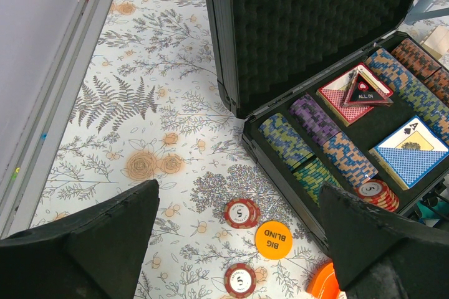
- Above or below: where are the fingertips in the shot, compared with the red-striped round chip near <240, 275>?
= above
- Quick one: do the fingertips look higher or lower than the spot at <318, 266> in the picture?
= higher
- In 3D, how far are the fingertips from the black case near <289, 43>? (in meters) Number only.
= 0.248
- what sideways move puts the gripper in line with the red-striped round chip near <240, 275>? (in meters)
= right 0.002
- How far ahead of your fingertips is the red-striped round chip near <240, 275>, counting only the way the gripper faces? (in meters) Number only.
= 0.014
